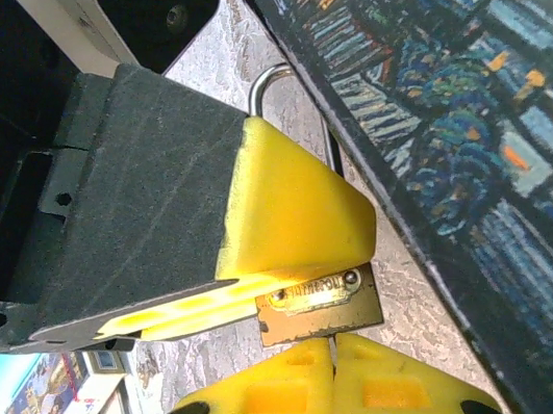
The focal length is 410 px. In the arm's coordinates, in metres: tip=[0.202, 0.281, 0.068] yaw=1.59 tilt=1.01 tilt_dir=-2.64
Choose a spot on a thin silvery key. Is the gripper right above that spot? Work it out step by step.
Thin silvery key: at (331, 344)
Spot straight below the gripper: (430, 361)
Offset right in the image ≈ 0.004 m
Offset up in the image ≈ 0.002 m
Image right, in the arm's axes = (cos(yaw), sin(yaw)) = (cos(1.59), sin(1.59)) = (-0.019, 1.000)
Image up, in the arm's axes = (-sin(yaw), cos(yaw)) = (-1.000, -0.019)
Move = offset right × image right + offset up × image up = 0.004 × (-0.019, 1.000) + 0.002 × (-1.000, -0.019) = (-0.002, 0.004) m
Target = tip + move = (0.202, 0.281) + (-0.002, 0.004) = (0.200, 0.285) m
Distance to move = √((-0.002)² + 0.004²) = 0.004 m
Lined up (within 0.02 m)? 0.004 < 0.02, so yes
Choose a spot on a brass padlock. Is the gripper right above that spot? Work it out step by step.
Brass padlock: at (319, 305)
Spot straight below the gripper: (430, 361)
Offset right in the image ≈ -0.002 m
Offset up in the image ≈ 0.012 m
Image right, in the arm's axes = (cos(yaw), sin(yaw)) = (cos(1.59), sin(1.59)) = (-0.019, 1.000)
Image up, in the arm's axes = (-sin(yaw), cos(yaw)) = (-1.000, -0.019)
Move = offset right × image right + offset up × image up = -0.002 × (-0.019, 1.000) + 0.012 × (-1.000, -0.019) = (-0.012, -0.002) m
Target = tip + move = (0.202, 0.281) + (-0.012, -0.002) = (0.190, 0.279) m
Distance to move = √((-0.012)² + (-0.002)²) = 0.012 m
Lined up (within 0.02 m)? 0.012 < 0.02, so yes
